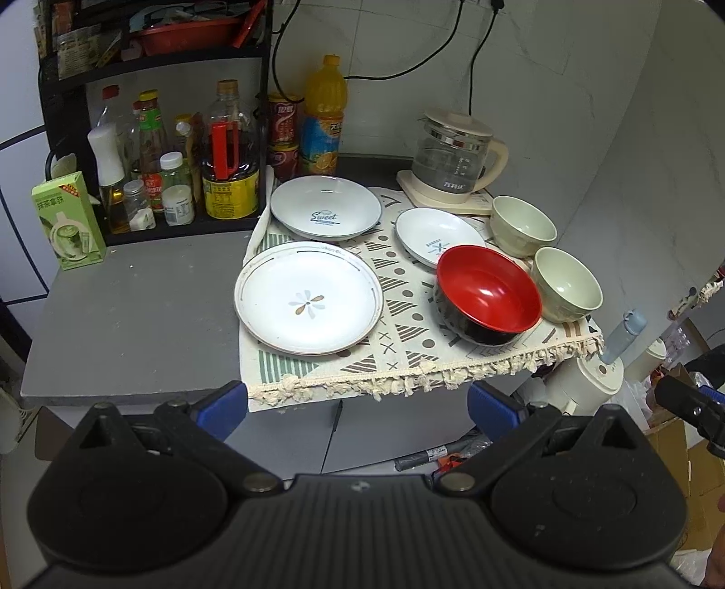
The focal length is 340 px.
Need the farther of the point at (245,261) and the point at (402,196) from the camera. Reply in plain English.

The point at (402,196) is further away.

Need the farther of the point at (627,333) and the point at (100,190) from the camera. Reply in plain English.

The point at (627,333) is further away.

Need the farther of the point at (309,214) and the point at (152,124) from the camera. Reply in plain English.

The point at (309,214) is further away.

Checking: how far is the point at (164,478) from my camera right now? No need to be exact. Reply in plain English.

I'd estimate 5 cm.

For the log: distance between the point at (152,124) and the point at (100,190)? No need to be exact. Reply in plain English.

It's about 14 cm.

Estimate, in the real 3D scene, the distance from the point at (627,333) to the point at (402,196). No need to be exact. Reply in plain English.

About 74 cm, straight-line.

